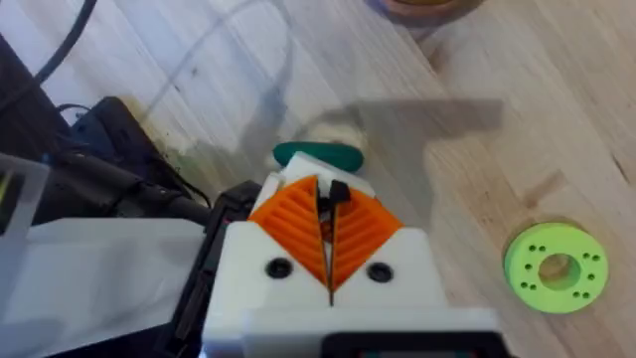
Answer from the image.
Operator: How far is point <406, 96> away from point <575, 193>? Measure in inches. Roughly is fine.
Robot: 7
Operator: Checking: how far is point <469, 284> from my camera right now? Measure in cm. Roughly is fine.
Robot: 38
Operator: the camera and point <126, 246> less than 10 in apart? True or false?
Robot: True
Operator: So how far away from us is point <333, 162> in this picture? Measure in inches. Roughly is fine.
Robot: 14
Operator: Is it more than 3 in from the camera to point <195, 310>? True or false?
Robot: True
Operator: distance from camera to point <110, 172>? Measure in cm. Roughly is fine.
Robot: 22
